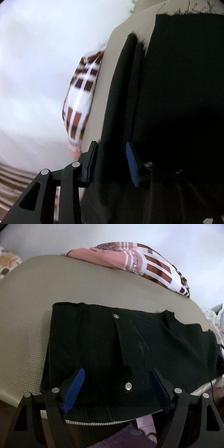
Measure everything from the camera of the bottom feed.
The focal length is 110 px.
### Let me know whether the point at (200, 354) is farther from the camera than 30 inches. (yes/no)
No.

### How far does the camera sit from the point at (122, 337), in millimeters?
181 millimeters.

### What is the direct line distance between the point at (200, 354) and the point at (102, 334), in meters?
0.334 meters.

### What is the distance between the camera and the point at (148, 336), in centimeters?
21.5 centimeters.

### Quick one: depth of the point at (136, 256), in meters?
0.403 meters.

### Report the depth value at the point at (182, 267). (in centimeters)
56.7 centimeters.

